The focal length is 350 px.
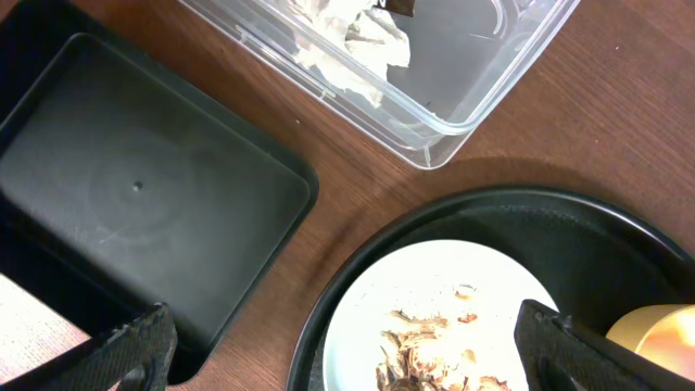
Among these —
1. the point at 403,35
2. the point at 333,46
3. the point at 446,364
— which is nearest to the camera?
the point at 333,46

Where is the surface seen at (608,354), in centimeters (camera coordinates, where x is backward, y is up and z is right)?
(-6.4, -2.9, 4.8)

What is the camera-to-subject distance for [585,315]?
28.6cm

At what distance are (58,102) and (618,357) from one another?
397 mm

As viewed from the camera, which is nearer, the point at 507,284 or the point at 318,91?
the point at 507,284

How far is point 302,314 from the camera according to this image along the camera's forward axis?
28.7 cm

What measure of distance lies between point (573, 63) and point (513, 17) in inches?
2.69

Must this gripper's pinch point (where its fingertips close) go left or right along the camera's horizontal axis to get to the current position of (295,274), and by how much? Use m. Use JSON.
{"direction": "left", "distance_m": 0.043}

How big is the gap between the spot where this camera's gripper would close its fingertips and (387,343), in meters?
0.200

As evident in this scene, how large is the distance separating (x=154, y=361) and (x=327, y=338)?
0.644ft

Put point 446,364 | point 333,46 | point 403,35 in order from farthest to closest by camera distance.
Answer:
point 403,35 > point 446,364 > point 333,46

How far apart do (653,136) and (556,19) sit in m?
0.187

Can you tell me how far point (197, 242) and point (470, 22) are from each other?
0.303m

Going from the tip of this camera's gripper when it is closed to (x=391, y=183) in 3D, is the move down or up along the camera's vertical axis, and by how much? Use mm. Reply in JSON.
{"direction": "up", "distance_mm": 45}

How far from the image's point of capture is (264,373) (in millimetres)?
283

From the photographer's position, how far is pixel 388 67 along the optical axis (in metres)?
0.304

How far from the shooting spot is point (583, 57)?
31.3 centimetres

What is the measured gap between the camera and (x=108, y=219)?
11.47 inches

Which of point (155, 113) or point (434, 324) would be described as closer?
point (434, 324)

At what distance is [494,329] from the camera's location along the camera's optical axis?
0.276 metres

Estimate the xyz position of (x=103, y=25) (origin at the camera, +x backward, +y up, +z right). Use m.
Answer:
(-0.289, 0.142, -0.203)

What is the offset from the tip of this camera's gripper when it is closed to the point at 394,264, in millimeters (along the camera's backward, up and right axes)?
(-181, -19, 37)

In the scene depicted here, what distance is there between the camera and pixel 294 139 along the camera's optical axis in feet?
0.985

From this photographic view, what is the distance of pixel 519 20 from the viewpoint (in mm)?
311

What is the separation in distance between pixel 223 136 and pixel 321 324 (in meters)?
0.175

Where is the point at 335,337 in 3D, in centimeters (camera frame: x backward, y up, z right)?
(-27.1, -10.8, -1.1)

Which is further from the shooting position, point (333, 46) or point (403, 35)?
point (403, 35)
